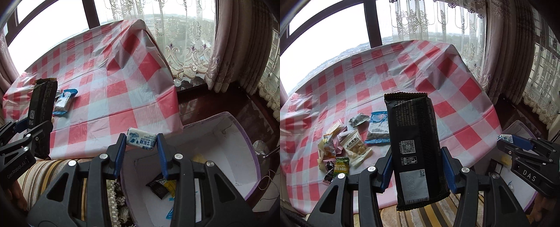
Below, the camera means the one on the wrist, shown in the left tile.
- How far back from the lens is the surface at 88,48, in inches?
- 17.2 inches.
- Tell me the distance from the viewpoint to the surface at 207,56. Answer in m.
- 0.865 meters.
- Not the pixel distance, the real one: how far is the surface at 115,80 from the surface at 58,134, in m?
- 0.230 meters.
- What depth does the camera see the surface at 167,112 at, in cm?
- 21.2 centimeters.
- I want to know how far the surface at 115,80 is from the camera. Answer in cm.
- 31.4 centimeters.
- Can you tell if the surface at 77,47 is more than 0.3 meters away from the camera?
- Yes.
